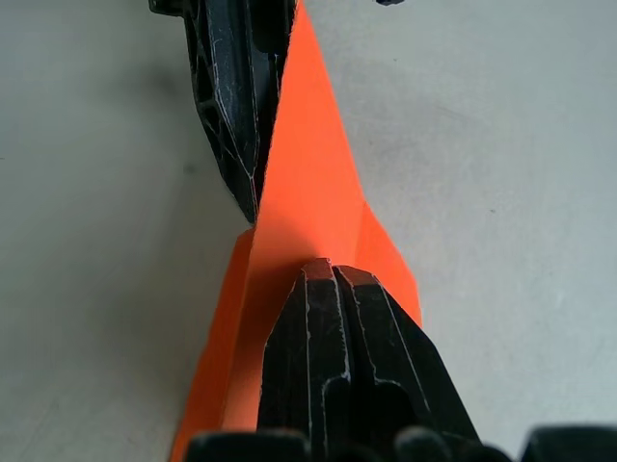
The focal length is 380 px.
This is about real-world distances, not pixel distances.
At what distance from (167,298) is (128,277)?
0.045ft

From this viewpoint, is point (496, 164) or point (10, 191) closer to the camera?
point (10, 191)

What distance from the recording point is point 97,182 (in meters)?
0.124

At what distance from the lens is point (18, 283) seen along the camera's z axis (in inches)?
4.23

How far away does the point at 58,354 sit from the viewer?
10.5 centimetres

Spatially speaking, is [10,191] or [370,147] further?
[370,147]

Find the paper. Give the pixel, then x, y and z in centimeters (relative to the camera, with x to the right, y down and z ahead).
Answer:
(308,192), at (0.0, -1.0, 10.9)

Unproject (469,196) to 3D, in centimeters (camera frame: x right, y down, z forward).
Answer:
(7.4, -1.4, 17.1)

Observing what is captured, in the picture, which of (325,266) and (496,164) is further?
(496,164)

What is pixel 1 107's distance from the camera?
4.84 inches

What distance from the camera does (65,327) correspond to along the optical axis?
10.7 centimetres

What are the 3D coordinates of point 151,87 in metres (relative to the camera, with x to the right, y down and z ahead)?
(-0.059, -0.054, 0.142)

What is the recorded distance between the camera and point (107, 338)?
0.110 metres

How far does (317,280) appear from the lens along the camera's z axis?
7.7 centimetres

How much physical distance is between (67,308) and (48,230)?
2.5 centimetres

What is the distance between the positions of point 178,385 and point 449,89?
7.22 inches

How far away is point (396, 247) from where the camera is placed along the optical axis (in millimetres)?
147

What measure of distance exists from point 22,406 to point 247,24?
0.393 ft
